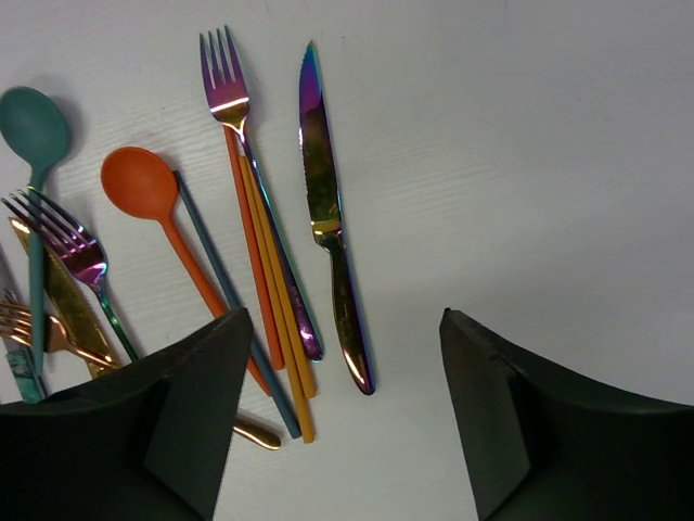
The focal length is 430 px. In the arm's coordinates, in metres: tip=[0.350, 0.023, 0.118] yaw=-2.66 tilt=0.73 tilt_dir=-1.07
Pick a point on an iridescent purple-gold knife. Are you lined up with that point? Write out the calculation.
Iridescent purple-gold knife: pixel (315, 135)
Where the gripper would land if lowered straight down: (348, 269)
Gap right in the image ≈ -0.019 m
Gap up in the image ≈ 0.080 m
Image right, in the arm's axes = (cos(yaw), sin(yaw)) = (cos(-2.66), sin(-2.66)) = (-0.886, -0.463)
Image up, in the arm's axes = (-sin(yaw), cos(yaw)) = (0.463, -0.886)
Move = gap right × image right + gap up × image up = -0.019 × (-0.886, -0.463) + 0.080 × (0.463, -0.886) = (0.054, -0.062) m
Goal = tip + move = (0.350, 0.023) + (0.054, -0.062) = (0.404, -0.039) m
Distance to move = √(0.054² + (-0.062)²) = 0.082 m
Lined up (within 0.02 m)? 0.082 ≥ 0.02, so no
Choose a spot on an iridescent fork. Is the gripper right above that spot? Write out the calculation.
Iridescent fork: pixel (82, 255)
Where the gripper would land if lowered straight down: (348, 269)
Gap right in the image ≈ -0.167 m
Gap up in the image ≈ 0.009 m
Image right, in the arm's axes = (cos(yaw), sin(yaw)) = (cos(-2.66), sin(-2.66)) = (-0.886, -0.463)
Image up, in the arm's axes = (-sin(yaw), cos(yaw)) = (0.463, -0.886)
Move = gap right × image right + gap up × image up = -0.167 × (-0.886, -0.463) + 0.009 × (0.463, -0.886) = (0.152, 0.069) m
Goal = tip + move = (0.350, 0.023) + (0.152, 0.069) = (0.502, 0.092) m
Distance to move = √(0.152² + 0.069²) = 0.167 m
Lined up (within 0.02 m)? 0.167 ≥ 0.02, so no
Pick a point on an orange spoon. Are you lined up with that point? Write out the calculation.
Orange spoon: pixel (138, 181)
Where the gripper would land if lowered straight down: (348, 269)
Gap right in the image ≈ -0.125 m
Gap up in the image ≈ 0.054 m
Image right, in the arm's axes = (cos(yaw), sin(yaw)) = (cos(-2.66), sin(-2.66)) = (-0.886, -0.463)
Image up, in the arm's axes = (-sin(yaw), cos(yaw)) = (0.463, -0.886)
Move = gap right × image right + gap up × image up = -0.125 × (-0.886, -0.463) + 0.054 × (0.463, -0.886) = (0.136, 0.010) m
Goal = tip + move = (0.350, 0.023) + (0.136, 0.010) = (0.486, 0.033) m
Distance to move = √(0.136² + 0.010²) = 0.136 m
Lined up (within 0.02 m)? 0.136 ≥ 0.02, so no
